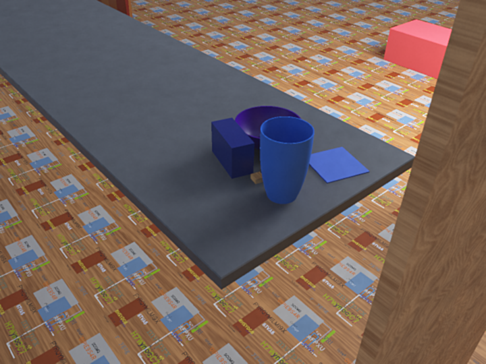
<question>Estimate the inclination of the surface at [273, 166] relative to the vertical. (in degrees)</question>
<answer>3</answer>
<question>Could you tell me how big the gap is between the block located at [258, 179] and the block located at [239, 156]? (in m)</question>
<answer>0.013</answer>
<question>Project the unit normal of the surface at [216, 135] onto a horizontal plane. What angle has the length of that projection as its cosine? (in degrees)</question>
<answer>1</answer>
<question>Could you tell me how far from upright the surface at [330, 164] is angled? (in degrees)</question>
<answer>90</answer>
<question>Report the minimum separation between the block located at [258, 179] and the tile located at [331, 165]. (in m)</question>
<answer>0.118</answer>
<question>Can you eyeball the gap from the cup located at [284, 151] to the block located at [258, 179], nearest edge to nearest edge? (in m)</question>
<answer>0.020</answer>
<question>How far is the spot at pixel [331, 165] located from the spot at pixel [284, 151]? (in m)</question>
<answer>0.233</answer>
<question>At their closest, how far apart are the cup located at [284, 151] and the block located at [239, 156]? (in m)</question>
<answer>0.044</answer>
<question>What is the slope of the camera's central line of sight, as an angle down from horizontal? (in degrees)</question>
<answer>37</answer>
